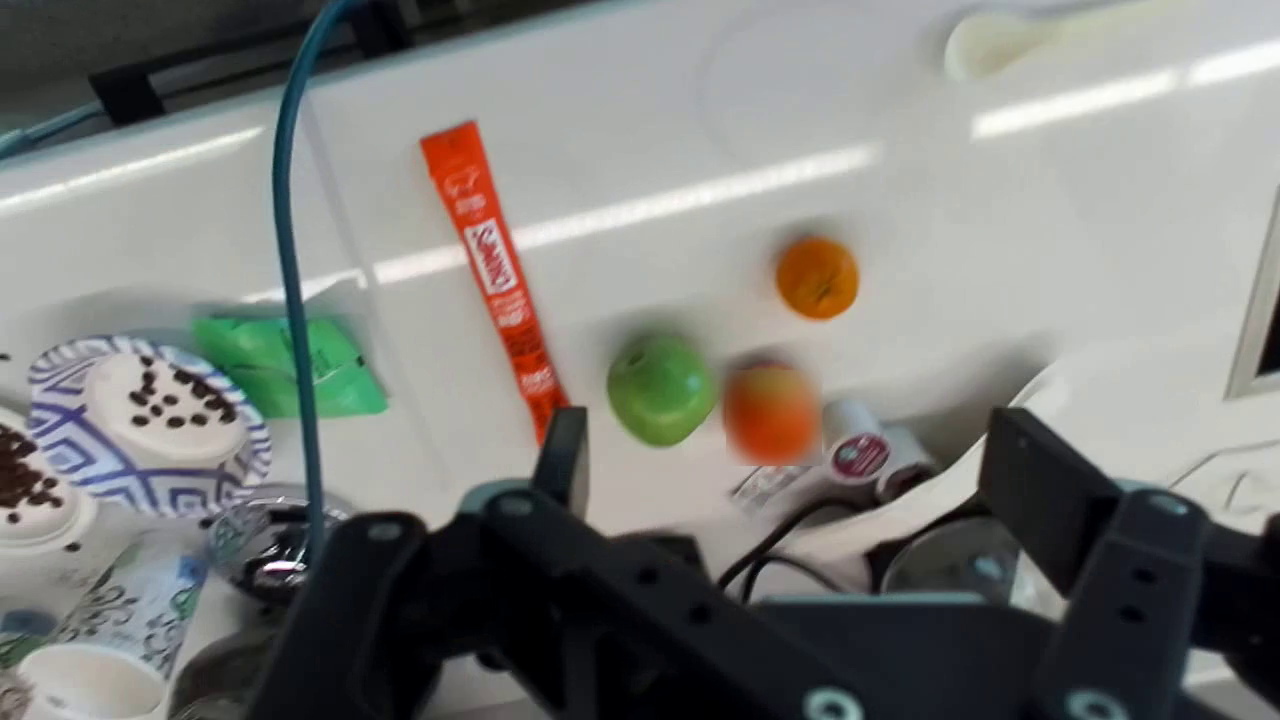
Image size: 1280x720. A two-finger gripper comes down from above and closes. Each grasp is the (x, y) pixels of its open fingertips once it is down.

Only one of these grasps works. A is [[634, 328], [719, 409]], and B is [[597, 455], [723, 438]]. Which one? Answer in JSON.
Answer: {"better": "A", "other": "misses"}

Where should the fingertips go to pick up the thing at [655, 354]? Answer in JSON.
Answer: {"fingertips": [[592, 394], [725, 374]]}

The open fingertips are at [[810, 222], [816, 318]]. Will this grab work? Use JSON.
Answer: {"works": true}

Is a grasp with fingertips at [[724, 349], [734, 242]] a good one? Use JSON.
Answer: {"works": false, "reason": "misses"}

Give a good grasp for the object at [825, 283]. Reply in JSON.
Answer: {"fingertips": [[765, 299], [863, 242]]}

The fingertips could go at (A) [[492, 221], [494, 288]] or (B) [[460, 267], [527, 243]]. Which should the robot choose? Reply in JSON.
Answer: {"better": "B", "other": "too_narrow"}

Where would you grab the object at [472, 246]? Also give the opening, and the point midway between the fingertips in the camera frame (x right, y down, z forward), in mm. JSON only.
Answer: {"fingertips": [[472, 300], [541, 282]], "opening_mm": 47, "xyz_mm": [-90, -46, 474]}

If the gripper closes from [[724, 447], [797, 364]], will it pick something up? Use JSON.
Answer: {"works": true}

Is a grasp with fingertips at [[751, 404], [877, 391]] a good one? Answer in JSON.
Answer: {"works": false, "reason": "finger_hits_object"}

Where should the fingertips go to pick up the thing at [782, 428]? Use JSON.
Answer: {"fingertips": [[709, 429], [826, 390]]}

